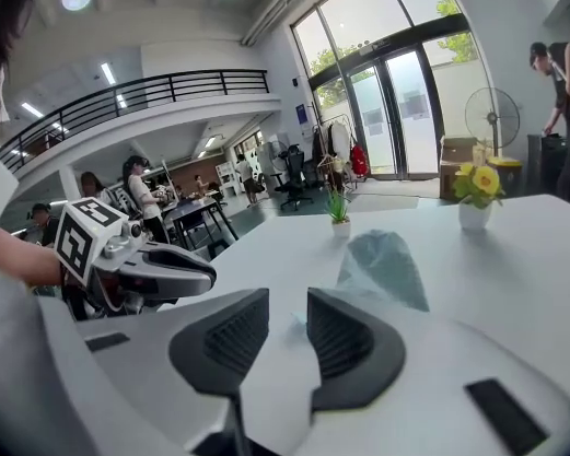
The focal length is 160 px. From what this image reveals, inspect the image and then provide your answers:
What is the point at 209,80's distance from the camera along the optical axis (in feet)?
9.06

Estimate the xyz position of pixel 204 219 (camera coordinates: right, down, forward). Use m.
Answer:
(-1.317, -0.120, 2.533)

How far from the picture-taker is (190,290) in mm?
168

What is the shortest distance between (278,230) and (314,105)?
3.87 m

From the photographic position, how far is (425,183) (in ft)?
7.50

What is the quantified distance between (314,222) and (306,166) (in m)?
3.42

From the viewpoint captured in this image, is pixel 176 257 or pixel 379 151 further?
pixel 379 151

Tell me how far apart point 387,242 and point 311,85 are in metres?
4.41

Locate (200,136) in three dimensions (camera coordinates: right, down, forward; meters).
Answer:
(-2.440, -2.558, 3.955)

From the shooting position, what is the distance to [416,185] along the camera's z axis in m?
2.32

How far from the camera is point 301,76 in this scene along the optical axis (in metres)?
2.83

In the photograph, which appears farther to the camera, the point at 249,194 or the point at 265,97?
the point at 249,194

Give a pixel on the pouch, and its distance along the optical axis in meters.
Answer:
[384,265], 0.251 meters

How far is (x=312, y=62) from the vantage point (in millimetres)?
2689

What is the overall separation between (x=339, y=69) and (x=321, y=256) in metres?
3.96

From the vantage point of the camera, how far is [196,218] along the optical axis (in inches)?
95.23

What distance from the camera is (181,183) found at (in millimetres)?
4551

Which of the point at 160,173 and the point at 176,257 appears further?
the point at 160,173
